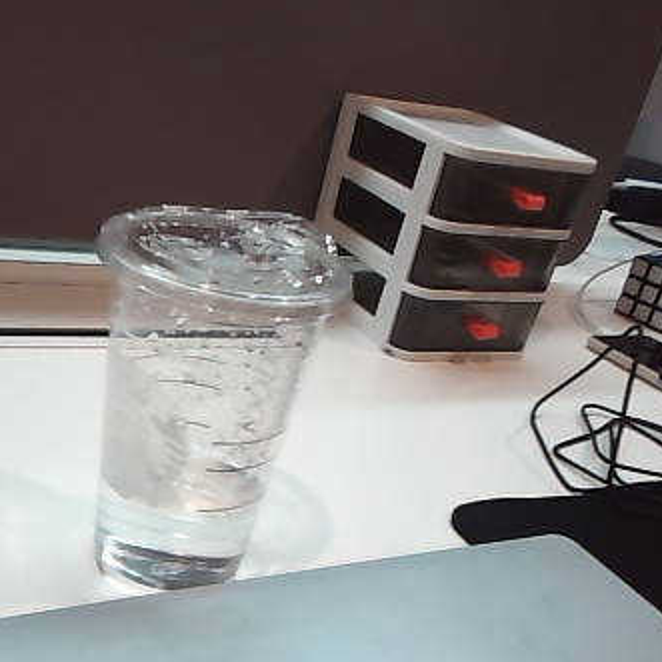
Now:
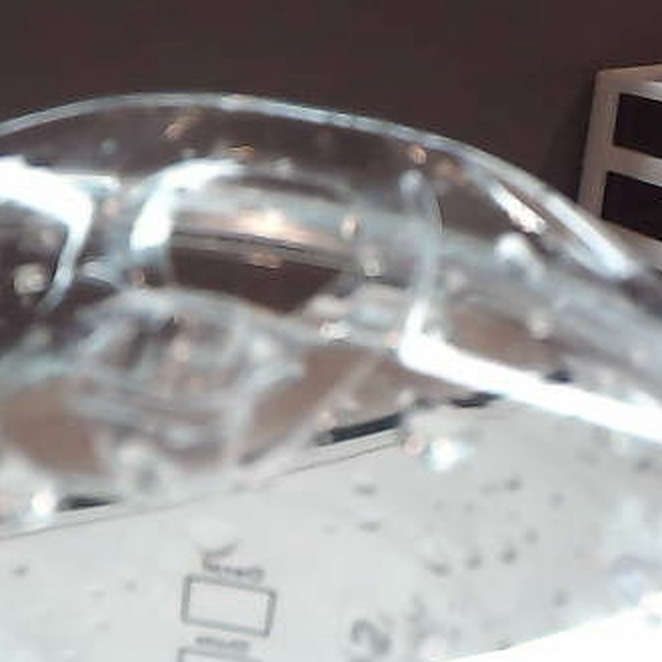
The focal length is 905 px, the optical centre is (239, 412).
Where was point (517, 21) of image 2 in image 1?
[281, 33]
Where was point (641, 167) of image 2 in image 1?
[362, 175]
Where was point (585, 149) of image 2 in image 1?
[329, 156]
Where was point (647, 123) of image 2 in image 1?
[370, 139]
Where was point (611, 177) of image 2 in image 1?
[343, 181]
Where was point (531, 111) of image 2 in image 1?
[287, 112]
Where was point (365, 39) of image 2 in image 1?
[151, 13]
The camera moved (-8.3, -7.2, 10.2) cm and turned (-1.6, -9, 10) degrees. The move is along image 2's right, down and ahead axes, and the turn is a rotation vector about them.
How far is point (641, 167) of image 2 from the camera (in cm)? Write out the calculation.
Match in image 1: (362, 175)
Lens distortion: small
Corrected for the turn = (362, 175) rotated by (1.6, 9, -10) degrees = (464, 109)
Parallax in x = 464 - 641 = -177 px
Pixels from centre = 464 - 239 = 225 px
Depth = (focal length * move right - pixels from centre * move ahead) / parallax = (905 * (-8.3) - 225 * 10.2) / (-177) = (-7511.5 - 2295) / (-177) = -9806.5 / (-177) = 55.4 cm
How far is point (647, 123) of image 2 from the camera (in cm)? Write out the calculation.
Match in image 1: (370, 139)
Lens distortion: small
Corrected for the turn = (370, 139) rotated by (1.6, 9, -10) degrees = (466, 70)
Parallax in x = 466 - 647 = -181 px
Pixels from centre = 466 - 239 = 227 px
Depth = (focal length * move right - pixels from centre * move ahead) / parallax = (905 * (-8.3) - 227 * 10.2) / (-181) = (-7511.5 - 2315.4) / (-181) = -9826.9 / (-181) = 54.3 cm
